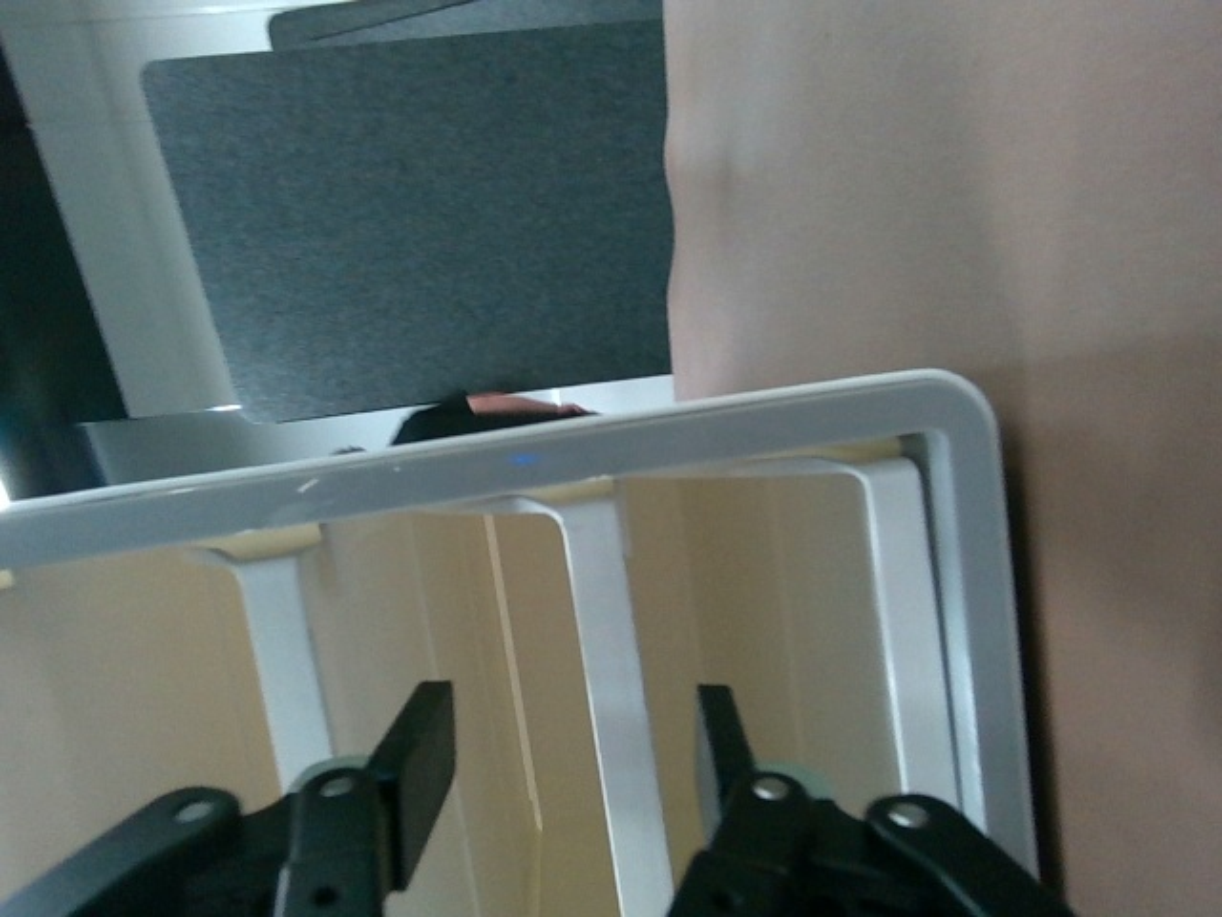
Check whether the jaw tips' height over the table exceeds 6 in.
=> No
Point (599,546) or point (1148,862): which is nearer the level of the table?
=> Point (1148,862)
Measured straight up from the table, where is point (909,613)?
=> 1.0 in
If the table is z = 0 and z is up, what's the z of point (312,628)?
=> 6.0 in
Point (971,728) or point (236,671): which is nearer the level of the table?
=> Point (971,728)
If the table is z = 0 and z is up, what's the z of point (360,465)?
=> 5.4 in
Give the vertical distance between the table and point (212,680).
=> 7.2 in
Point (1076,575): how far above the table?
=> 0.0 in
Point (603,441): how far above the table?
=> 3.5 in
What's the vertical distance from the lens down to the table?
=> 3.8 in
